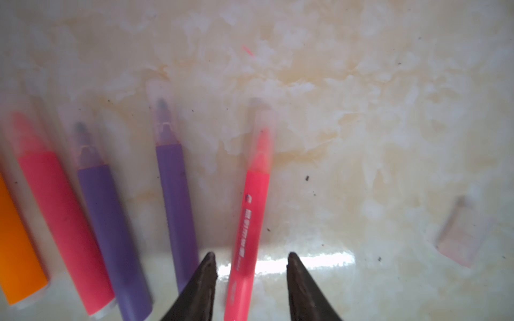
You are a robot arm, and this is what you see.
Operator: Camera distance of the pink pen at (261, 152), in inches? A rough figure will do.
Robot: around 5 inches
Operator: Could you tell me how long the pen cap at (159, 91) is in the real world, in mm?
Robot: around 42 millimetres
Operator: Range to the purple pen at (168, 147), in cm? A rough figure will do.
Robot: around 11 centimetres
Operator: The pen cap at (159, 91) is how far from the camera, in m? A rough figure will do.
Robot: around 0.12 metres
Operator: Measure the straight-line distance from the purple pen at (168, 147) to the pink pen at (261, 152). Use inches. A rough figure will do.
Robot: around 2 inches
